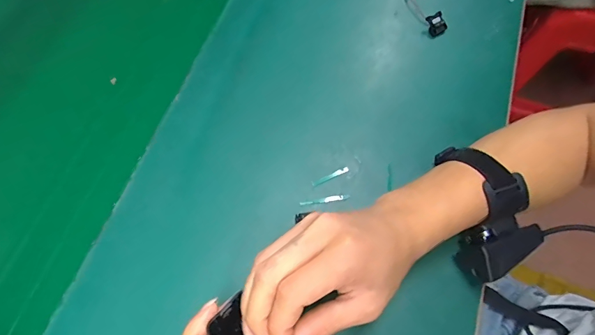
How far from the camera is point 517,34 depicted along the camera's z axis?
18.03 inches

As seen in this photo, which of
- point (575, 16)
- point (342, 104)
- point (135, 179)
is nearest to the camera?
point (135, 179)

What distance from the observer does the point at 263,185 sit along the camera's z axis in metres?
0.39

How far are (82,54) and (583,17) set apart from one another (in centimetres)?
149.2

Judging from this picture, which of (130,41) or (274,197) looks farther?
(130,41)

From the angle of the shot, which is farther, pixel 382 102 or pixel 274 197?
pixel 382 102

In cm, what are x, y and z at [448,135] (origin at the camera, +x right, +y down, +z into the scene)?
(16.1, -3.4, 42.7)

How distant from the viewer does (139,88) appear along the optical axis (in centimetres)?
44.2

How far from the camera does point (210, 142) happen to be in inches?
16.09

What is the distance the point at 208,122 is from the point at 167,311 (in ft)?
0.63

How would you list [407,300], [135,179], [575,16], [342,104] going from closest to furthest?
[407,300], [135,179], [342,104], [575,16]

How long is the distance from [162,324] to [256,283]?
6.19 inches

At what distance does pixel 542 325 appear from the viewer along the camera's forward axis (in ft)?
1.48

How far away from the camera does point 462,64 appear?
0.44 meters

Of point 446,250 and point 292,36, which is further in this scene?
point 292,36

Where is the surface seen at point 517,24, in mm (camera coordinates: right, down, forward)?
(265, -173, 480)

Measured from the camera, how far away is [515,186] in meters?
0.31

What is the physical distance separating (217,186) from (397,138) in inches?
7.71

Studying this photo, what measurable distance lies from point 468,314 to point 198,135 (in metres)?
0.31

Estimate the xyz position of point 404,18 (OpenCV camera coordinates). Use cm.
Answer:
(13.1, -18.3, 48.0)

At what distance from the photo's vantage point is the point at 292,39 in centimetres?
46.4

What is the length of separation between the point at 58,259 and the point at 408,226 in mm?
334

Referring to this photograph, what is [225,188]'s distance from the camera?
39.5 centimetres
